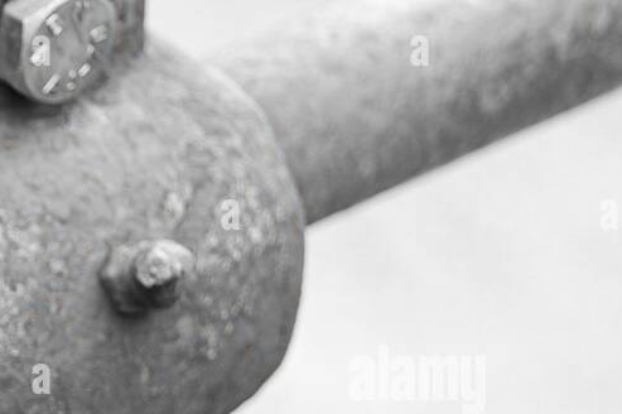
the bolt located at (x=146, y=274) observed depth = 66.7 centimetres
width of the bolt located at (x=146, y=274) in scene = 1.7 centimetres
